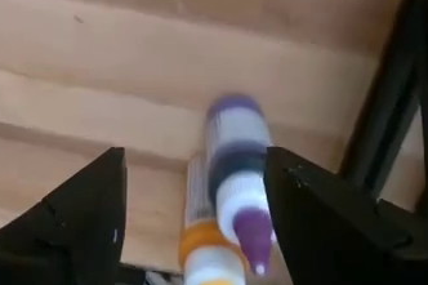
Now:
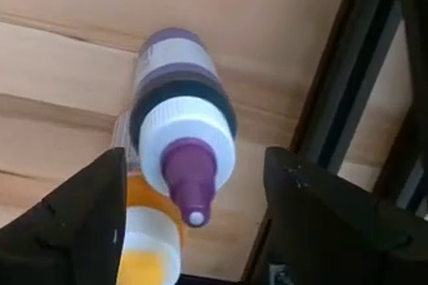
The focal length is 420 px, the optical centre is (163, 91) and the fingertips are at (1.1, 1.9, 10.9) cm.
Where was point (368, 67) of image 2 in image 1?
[395, 134]
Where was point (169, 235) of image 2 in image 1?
[237, 269]
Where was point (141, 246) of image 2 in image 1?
[217, 277]
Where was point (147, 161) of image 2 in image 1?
[223, 218]
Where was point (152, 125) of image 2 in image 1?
[226, 190]
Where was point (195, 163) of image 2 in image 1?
[259, 229]
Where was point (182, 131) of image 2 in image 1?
[249, 201]
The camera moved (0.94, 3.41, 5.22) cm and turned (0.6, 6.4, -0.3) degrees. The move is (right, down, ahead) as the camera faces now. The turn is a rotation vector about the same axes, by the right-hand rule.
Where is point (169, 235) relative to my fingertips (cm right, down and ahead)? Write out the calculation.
In image 1: (237, 269)
Lens distortion: small
With the camera's turn undone = (237, 269) rotated by (-0.6, -6.4, 0.3) degrees = (189, 272)
Shift in y = 272 - 235 = 37 px
Pixels from centre = 272 - 91 = 181 px
Depth = (focal length * move down - pixels from centre * move ahead) / shift = (420 * 3.41 - 181 * 5.22) / 37 = (1432.2 - 944.82) / 37 = 487.38 / 37 = 13.2 cm
Right of the camera = (x - centre x) * depth / focal length = (169 - 163) * 13.2 / 420 = 0.2 cm
Down from the camera = (y - centre y) * depth / focal length = (235 - 91) * 13.2 / 420 = 4.5 cm
Offset = (right, down, depth) - fingertips = (0.2, 4.5, 13.2) - (1.1, 1.9, 10.9) = (-0.9, 2.6, 2.3) cm
If I closed now, would that point be between the fingertips? no
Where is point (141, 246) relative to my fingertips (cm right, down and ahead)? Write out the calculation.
In image 1: (217, 277)
Lens distortion: small
With the camera's turn undone = (217, 277) rotated by (-0.6, -6.4, 0.3) degrees = (169, 281)
Shift in y = 281 - 246 = 35 px
Pixels from centre = 281 - 91 = 190 px
Depth = (focal length * move down - pixels from centre * move ahead) / shift = (420 * 3.41 - 190 * 5.22) / 35 = (1432.2 - 991.8) / 35 = 440.4 / 35 = 12.6 cm
Right of the camera = (x - centre x) * depth / focal length = (141 - 163) * 12.6 / 420 = -0.7 cm
Down from the camera = (y - centre y) * depth / focal length = (246 - 91) * 12.6 / 420 = 4.7 cm
Offset = (right, down, depth) - fingertips = (-0.7, 4.7, 12.6) - (1.1, 1.9, 10.9) = (-1.8, 2.8, 1.7) cm
If I closed now, would that point be between the fingertips? no
